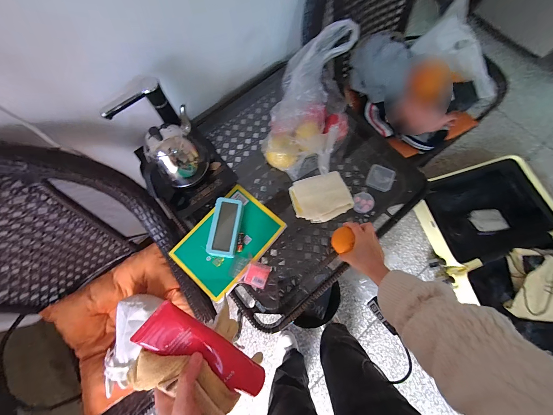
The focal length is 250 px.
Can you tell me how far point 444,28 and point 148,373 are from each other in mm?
1137

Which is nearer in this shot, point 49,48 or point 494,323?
point 494,323

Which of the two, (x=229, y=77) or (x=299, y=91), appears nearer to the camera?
(x=299, y=91)

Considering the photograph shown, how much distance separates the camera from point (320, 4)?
73.7cm

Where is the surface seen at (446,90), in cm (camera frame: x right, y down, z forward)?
(60.9, -41.8, 88.4)

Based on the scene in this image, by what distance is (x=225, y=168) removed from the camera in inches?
27.31

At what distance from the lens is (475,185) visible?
134.1cm

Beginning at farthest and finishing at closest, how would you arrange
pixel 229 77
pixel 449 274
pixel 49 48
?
pixel 449 274
pixel 229 77
pixel 49 48

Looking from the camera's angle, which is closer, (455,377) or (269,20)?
(455,377)

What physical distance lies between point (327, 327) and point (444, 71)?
1.11 m

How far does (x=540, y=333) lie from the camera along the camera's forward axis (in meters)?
1.13

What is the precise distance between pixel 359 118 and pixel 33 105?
1039mm

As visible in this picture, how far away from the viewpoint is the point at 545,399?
8.00 inches

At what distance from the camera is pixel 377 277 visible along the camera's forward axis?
48.0 cm

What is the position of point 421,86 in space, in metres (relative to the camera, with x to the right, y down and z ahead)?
(0.560, -0.469, 0.953)

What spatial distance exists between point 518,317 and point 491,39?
153.5 cm

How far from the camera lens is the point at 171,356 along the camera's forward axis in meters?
0.28

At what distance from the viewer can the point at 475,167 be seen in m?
1.36

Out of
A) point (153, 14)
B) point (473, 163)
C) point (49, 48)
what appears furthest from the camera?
point (473, 163)

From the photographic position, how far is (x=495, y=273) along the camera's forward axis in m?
1.22

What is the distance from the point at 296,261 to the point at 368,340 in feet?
2.63

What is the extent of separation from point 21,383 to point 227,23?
53.72 inches

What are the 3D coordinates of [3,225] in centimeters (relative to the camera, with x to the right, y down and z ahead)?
(-64.7, 4.2, 58.4)
